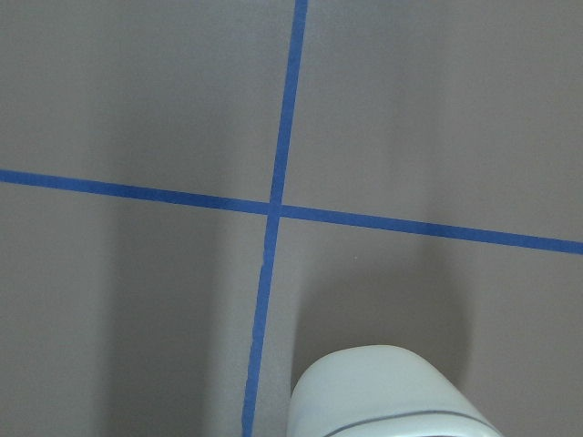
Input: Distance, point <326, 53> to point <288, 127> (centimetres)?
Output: The estimated distance from point <288, 127> to point <326, 53> is 6.7 centimetres.
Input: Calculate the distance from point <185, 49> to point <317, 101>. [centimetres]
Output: The distance separating point <185, 49> and point <317, 101> is roughly 11.3 centimetres.
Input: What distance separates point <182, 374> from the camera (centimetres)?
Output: Point <182, 374> has a depth from the camera of 35.1 centimetres.
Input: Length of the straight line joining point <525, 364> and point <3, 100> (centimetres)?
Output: Taking depth into account, point <525, 364> and point <3, 100> are 48.2 centimetres apart.
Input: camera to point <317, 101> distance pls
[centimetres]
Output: Measured from the camera, point <317, 101> is 33.9 centimetres away.
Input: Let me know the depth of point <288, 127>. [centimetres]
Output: From the lens, point <288, 127> is about 34.0 centimetres away.
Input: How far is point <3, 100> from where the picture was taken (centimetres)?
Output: Point <3, 100> sits 33.7 centimetres from the camera.
